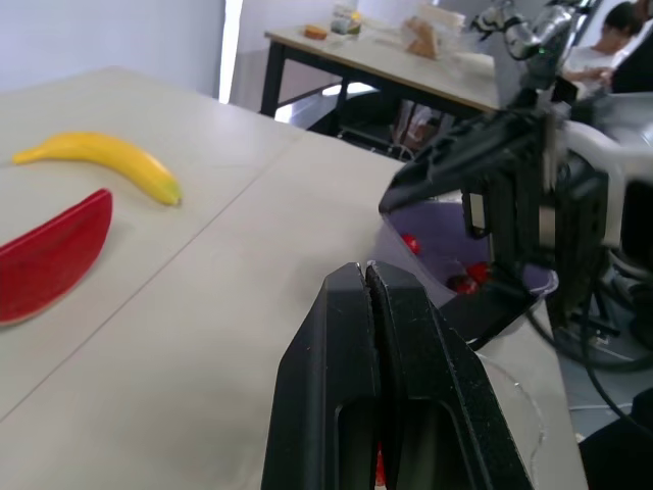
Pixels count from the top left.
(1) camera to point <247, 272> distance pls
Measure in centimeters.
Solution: 39.0cm
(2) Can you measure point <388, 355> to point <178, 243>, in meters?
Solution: 0.373m
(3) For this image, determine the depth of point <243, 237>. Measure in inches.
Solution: 16.9in
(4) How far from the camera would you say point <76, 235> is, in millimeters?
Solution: 313mm
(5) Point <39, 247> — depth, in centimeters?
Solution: 28.6cm
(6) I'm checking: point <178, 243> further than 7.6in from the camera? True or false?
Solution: True
